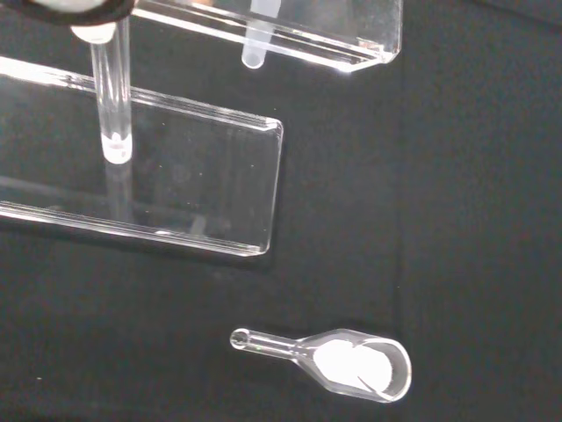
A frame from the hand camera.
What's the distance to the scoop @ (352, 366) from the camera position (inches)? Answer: Depth: 12.3 inches.
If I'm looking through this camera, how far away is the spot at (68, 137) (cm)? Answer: Estimated at 32.5 centimetres.
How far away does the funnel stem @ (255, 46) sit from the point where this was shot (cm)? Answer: Roughly 17.0 centimetres from the viewpoint.
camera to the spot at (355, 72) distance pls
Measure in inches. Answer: That's 15.7 inches.
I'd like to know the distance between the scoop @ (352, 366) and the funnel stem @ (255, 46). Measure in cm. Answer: It's about 20.7 centimetres.
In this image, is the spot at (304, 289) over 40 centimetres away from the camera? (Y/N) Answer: N
